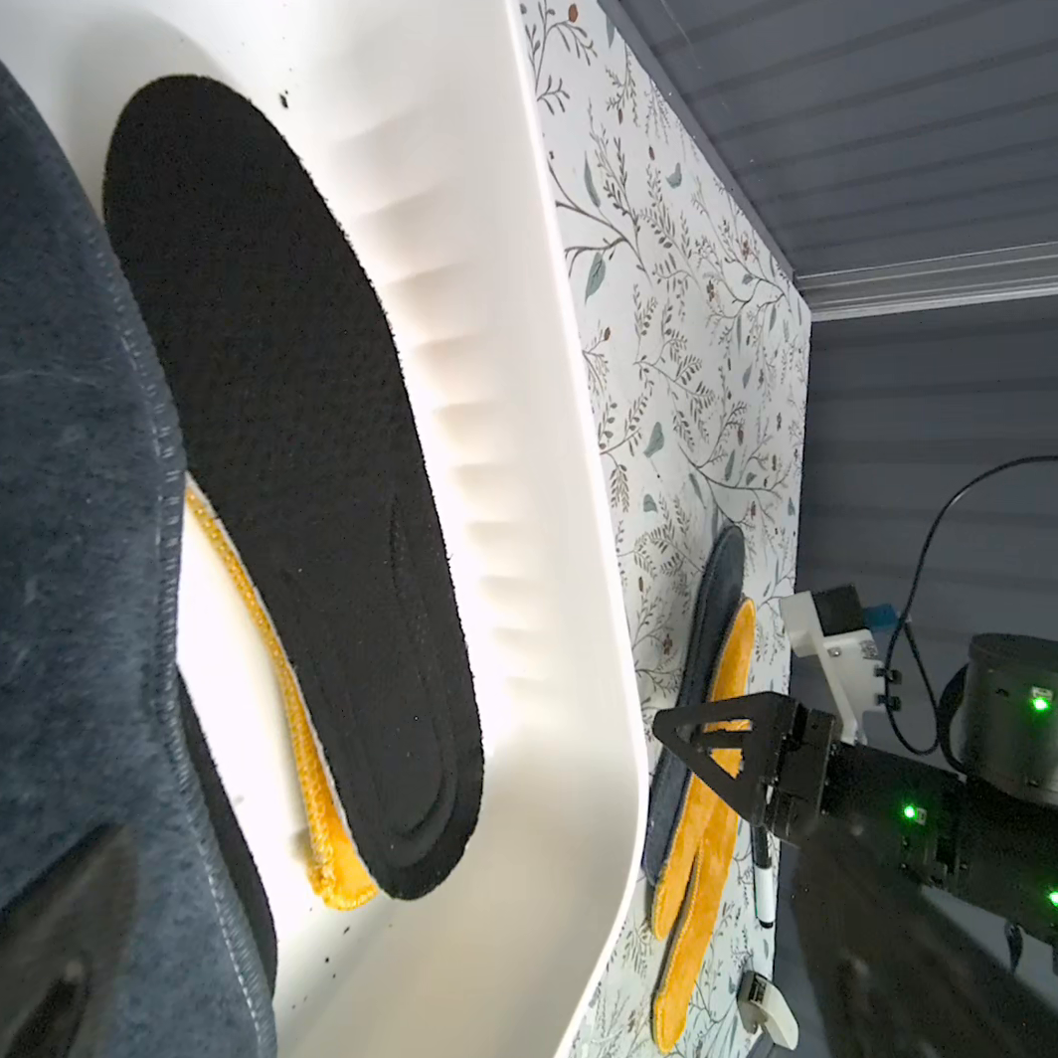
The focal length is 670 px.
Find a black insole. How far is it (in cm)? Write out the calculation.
Position in the image: (261, 309)
Opposite edges: (179, 78), (453, 866)
Apparent size = sqrt((453 - 179)^2 + (866 - 78)^2) = 834 px
Physical size ≈ 23.3 cm
Depth = focal length * physical size / apparent size = 670 * 23.3 / 834 = 18.7 cm
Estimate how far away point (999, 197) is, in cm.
57.2
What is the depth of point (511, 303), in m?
0.213
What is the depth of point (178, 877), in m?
0.150
